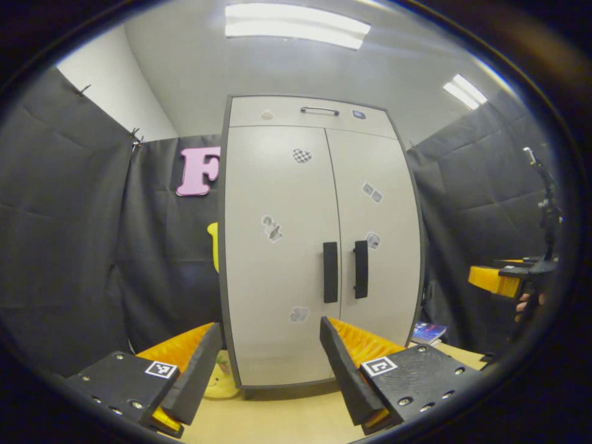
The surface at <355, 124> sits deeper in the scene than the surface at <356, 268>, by 88 millimeters.
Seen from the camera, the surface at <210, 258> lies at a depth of 845 millimeters.
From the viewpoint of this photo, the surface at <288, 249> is 424 millimeters away.
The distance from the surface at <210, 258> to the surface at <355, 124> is 850 millimeters.
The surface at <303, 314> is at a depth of 410 millimeters.
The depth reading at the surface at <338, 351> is 94 millimeters.
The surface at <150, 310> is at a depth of 693 millimeters.
